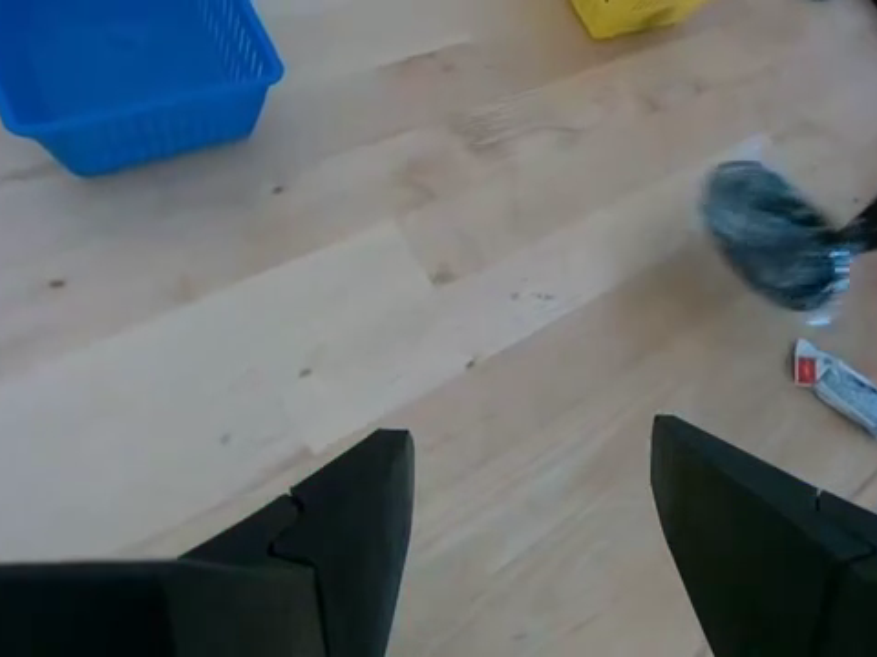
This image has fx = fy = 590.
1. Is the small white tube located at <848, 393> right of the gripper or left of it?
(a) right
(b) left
(a)
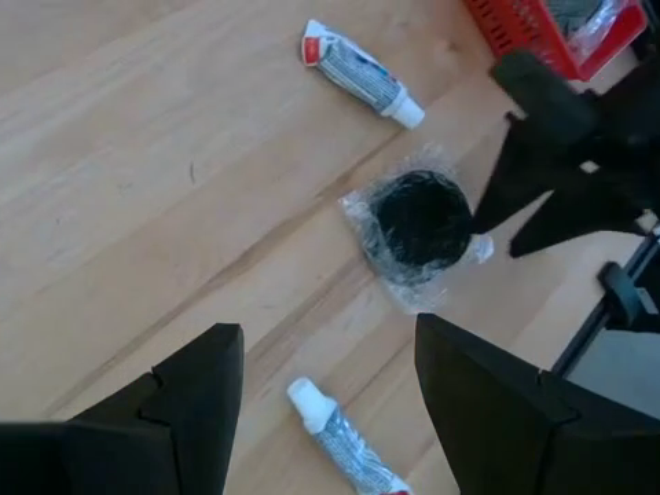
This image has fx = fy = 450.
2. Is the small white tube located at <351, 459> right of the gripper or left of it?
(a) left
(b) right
(b)
